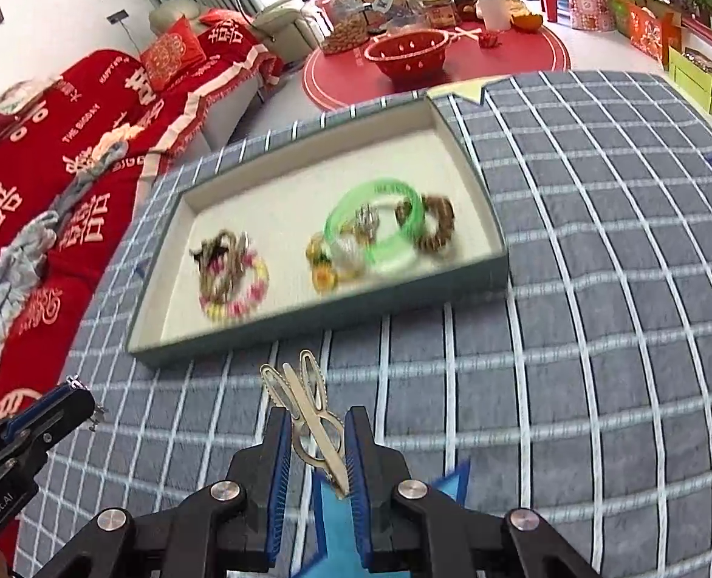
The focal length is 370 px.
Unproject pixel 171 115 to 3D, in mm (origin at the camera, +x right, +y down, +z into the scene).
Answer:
(-715, -723, 1256)

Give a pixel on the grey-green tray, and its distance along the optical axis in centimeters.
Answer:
[311, 304], 21.8 centimeters

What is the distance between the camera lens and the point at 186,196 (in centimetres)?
38.8

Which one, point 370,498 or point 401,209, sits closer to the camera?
point 370,498

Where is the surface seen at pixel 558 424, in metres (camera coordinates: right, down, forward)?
(0.106, 0.065, 0.162)

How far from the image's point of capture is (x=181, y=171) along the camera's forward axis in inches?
20.09

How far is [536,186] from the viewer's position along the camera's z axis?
0.26 m

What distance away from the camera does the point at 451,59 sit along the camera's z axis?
2.297 feet

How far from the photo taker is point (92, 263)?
2.727ft

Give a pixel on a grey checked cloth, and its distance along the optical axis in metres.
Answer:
(599,367), 0.169 metres

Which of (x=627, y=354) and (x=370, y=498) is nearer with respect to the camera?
(x=370, y=498)

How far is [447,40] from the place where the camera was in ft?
1.99

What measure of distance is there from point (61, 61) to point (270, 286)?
2.50 metres

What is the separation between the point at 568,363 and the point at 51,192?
172.5 cm

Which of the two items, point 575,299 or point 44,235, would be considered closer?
point 575,299

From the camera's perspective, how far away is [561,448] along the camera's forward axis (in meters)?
0.15

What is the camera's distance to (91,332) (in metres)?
0.36

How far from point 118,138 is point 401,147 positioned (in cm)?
136.1

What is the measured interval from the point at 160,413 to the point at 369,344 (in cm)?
17.5
